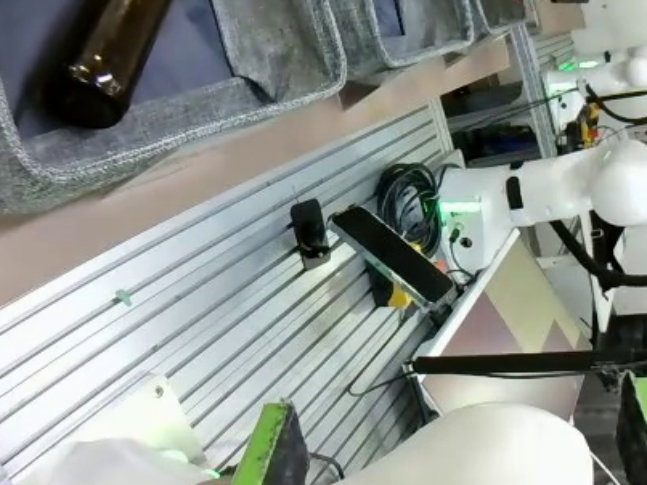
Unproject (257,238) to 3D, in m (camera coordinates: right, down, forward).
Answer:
(-0.077, -0.005, 0.676)

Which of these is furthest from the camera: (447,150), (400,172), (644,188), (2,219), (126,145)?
(447,150)

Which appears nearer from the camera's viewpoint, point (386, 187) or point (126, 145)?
point (126, 145)

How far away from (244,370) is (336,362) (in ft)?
0.564

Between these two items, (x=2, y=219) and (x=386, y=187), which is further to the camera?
(x=386, y=187)

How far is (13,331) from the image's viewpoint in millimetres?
424

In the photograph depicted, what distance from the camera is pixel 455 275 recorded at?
1.046 metres

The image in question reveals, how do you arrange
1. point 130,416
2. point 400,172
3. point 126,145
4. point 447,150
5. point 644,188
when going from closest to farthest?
1. point 126,145
2. point 130,416
3. point 644,188
4. point 400,172
5. point 447,150

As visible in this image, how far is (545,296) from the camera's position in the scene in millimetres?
1222

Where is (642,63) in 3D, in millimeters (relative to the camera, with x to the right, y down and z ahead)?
(1062, -607, 1685)

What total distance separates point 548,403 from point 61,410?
940mm

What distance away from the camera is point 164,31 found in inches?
15.53

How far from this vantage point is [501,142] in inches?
94.67

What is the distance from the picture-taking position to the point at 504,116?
202.5cm

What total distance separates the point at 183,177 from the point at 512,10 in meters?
0.794

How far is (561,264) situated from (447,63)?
1523mm

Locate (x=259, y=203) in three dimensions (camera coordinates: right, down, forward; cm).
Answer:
(-7.6, -4.7, 68.7)

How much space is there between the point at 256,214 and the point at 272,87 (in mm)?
241

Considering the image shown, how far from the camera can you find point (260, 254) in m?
0.676

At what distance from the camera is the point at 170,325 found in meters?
0.557

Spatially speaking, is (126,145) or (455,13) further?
(455,13)

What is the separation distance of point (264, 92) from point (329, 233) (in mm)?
349

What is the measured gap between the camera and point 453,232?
40.09 inches
